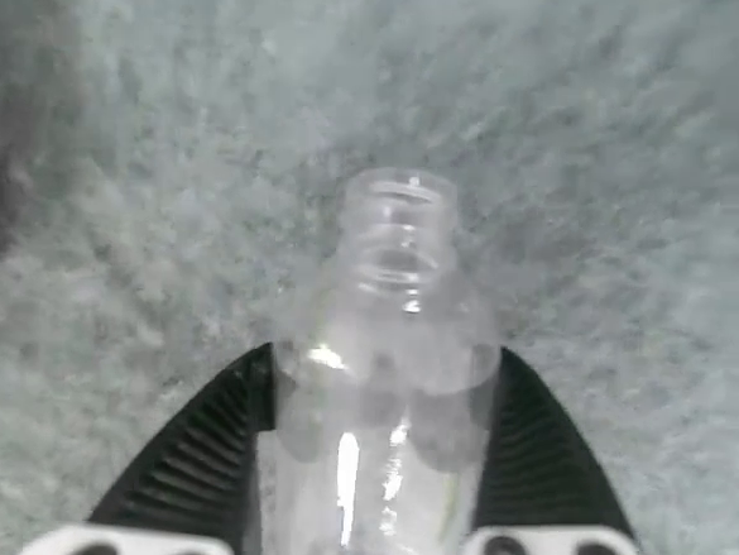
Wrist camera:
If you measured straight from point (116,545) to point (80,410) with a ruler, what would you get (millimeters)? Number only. 94
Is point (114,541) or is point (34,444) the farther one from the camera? point (34,444)
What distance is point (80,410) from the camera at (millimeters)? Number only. 157
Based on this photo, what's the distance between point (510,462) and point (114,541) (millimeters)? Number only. 60
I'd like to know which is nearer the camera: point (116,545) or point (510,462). point (116,545)
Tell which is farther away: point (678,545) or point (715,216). point (678,545)
